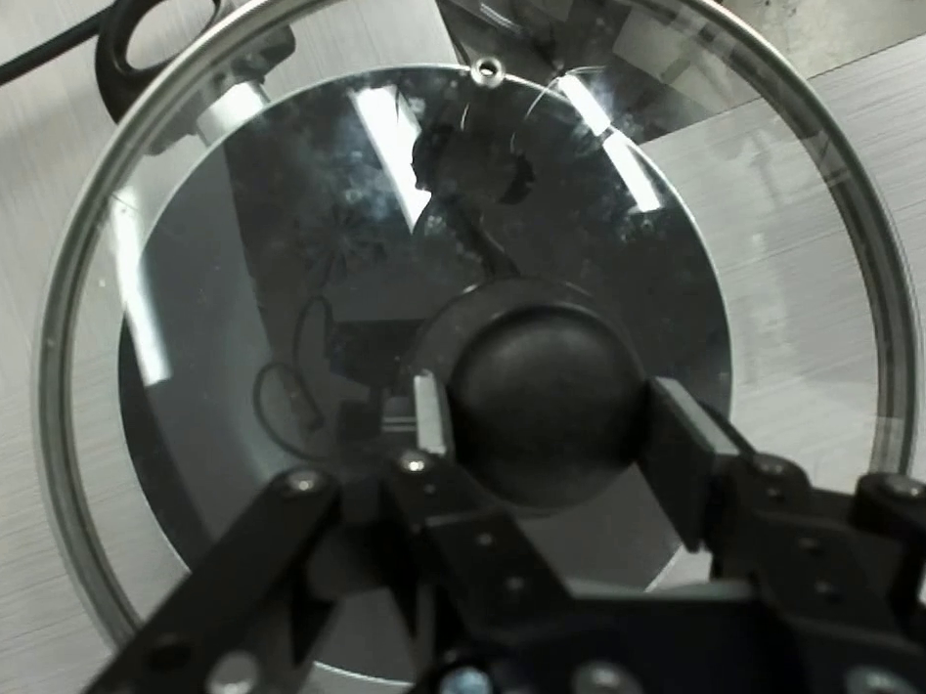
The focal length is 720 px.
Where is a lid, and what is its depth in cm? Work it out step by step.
Location: (397, 148)
Endpoints: (40, 350), (864, 174)
Span in pixels = √((864 - 40)² + (350 - 174)²) = 843 px
Physical span ≈ 25.1 cm
Distance from the camera = focal length × physical span / span in pixels = 720 × 25.1 / 843 = 21.4 cm
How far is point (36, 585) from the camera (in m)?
0.418
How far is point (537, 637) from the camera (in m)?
0.079
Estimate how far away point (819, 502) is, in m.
0.119
